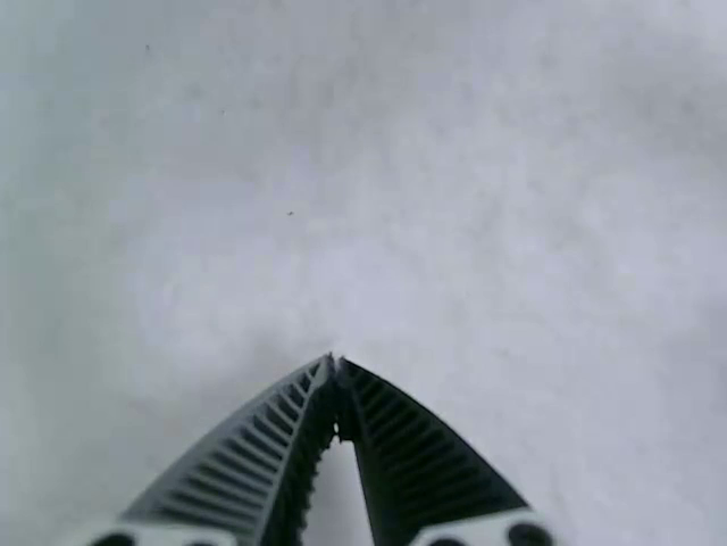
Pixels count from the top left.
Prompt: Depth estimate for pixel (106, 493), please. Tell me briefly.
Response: The distance from the camera to pixel (106, 493) is 17.1 cm.

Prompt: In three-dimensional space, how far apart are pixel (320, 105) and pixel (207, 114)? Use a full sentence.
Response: A string stretched from pixel (320, 105) to pixel (207, 114) would measure 4.2 cm.

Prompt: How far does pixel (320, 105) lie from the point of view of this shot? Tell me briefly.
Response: The scene depth at pixel (320, 105) is 17.8 cm.

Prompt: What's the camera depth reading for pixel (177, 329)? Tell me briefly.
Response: Pixel (177, 329) sits 17.5 cm from the camera.

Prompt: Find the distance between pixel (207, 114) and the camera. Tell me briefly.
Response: The scene depth at pixel (207, 114) is 18.4 cm.

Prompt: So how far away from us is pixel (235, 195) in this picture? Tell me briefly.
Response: Looking through the camera, pixel (235, 195) is about 17.9 cm away.

